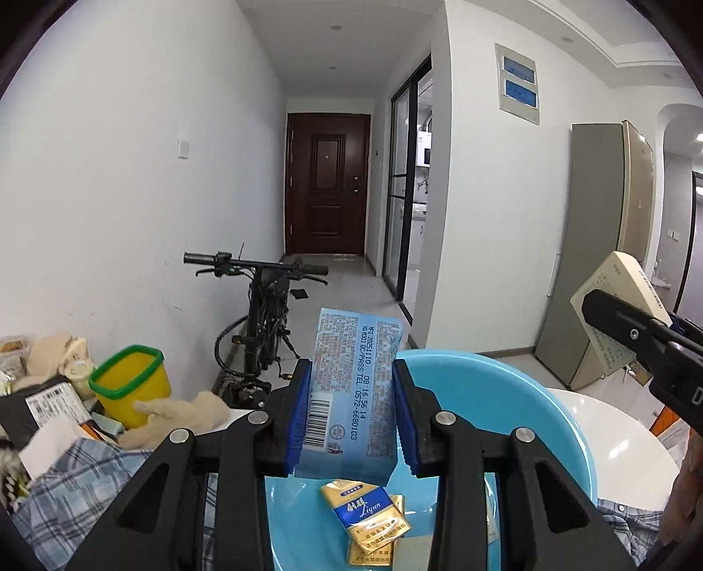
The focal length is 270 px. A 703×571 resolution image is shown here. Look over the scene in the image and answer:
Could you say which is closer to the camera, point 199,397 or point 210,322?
point 199,397

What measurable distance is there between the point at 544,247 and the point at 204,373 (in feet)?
7.12

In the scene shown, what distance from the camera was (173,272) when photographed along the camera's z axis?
93.9 centimetres

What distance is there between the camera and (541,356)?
1648mm

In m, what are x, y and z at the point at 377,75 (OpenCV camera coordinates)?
(0.298, -2.506, 2.282)

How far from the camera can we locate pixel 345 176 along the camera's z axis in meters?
3.66

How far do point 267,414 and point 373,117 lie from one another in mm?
4073

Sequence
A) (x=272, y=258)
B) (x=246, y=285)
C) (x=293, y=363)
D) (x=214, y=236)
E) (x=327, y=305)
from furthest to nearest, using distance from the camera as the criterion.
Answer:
(x=272, y=258) → (x=327, y=305) → (x=246, y=285) → (x=293, y=363) → (x=214, y=236)

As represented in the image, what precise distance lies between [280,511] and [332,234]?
13.181ft

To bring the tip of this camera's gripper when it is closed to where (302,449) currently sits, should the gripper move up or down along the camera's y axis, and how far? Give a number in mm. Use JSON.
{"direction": "down", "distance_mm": 25}

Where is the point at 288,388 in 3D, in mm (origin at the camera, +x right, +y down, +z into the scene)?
(-23, 34, 93)

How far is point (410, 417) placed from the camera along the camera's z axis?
8.2 cm

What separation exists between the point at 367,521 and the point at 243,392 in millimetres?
803

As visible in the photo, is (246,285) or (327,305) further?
(327,305)

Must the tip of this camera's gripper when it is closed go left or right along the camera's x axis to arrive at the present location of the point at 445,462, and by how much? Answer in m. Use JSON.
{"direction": "right", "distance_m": 0.027}

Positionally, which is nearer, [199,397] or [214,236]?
[199,397]

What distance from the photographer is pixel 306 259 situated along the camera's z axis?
3871 mm

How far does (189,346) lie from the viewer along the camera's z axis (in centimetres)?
106.5

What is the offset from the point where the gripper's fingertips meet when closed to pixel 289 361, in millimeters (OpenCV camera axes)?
(-393, 379, 1548)

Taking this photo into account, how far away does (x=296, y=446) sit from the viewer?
0.07 m

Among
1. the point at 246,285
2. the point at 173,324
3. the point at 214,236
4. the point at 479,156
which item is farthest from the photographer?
the point at 246,285

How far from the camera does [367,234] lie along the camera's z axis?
3.86 meters

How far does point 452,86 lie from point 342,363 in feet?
5.15

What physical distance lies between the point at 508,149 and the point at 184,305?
186.6 centimetres

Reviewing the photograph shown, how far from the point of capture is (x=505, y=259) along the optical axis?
1451mm

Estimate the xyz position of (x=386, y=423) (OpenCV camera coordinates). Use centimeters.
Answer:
(1.4, 5.1, 10.0)

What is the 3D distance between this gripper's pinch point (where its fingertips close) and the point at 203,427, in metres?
0.32
